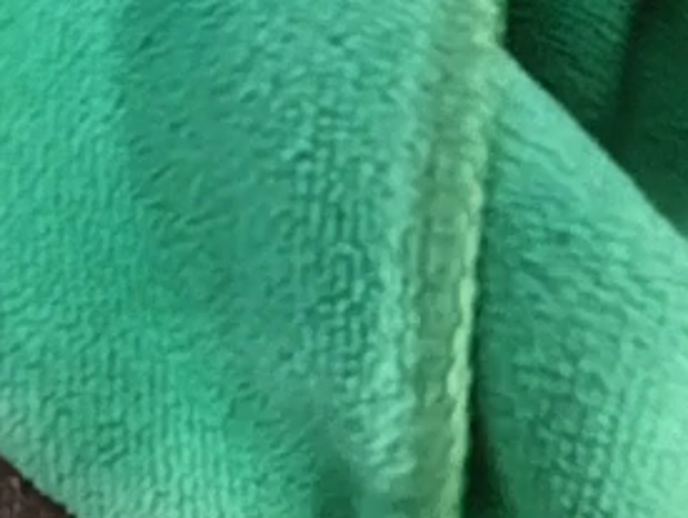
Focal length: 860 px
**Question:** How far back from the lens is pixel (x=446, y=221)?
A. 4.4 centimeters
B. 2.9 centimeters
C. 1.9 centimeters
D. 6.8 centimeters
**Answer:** D. 6.8 centimeters

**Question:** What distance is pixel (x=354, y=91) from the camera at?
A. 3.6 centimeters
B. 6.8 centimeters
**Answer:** B. 6.8 centimeters

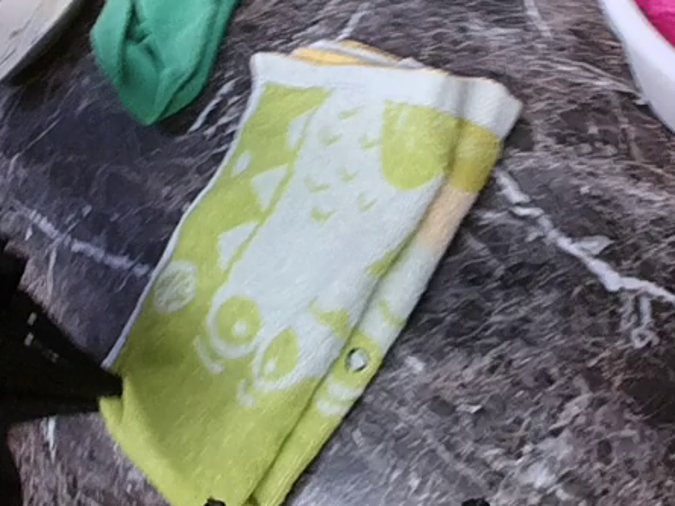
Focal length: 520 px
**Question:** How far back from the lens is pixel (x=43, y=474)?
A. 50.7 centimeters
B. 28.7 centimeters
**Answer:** B. 28.7 centimeters

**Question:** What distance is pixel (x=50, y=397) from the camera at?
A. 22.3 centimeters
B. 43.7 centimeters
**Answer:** A. 22.3 centimeters

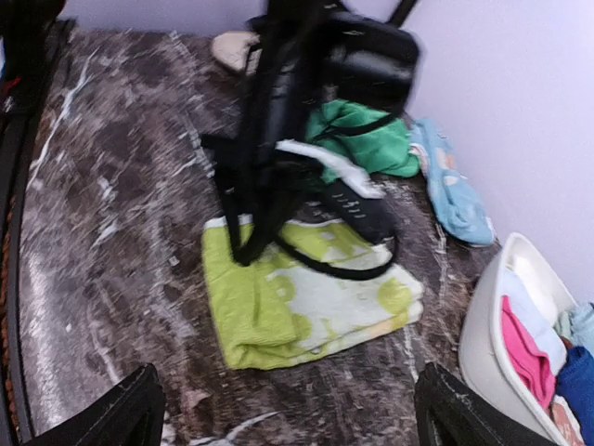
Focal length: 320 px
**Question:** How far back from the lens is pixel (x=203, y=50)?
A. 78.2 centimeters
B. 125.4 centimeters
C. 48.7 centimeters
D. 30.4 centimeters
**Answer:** C. 48.7 centimeters

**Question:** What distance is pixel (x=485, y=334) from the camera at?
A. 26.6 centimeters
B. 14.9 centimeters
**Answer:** A. 26.6 centimeters

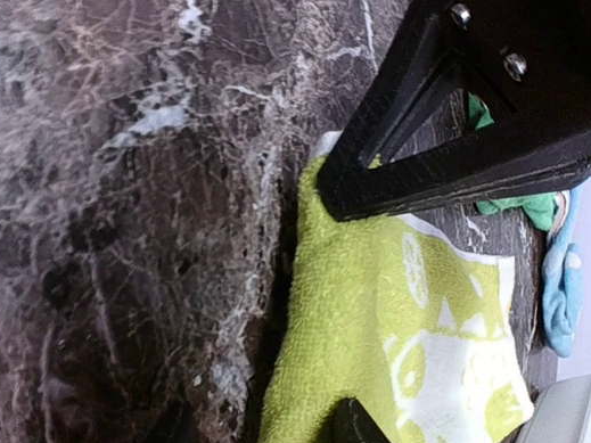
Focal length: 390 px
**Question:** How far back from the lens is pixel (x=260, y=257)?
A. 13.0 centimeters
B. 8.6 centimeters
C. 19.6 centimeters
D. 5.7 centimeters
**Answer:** A. 13.0 centimeters

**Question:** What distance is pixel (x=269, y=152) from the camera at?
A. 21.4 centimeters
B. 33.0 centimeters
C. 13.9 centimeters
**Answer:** C. 13.9 centimeters

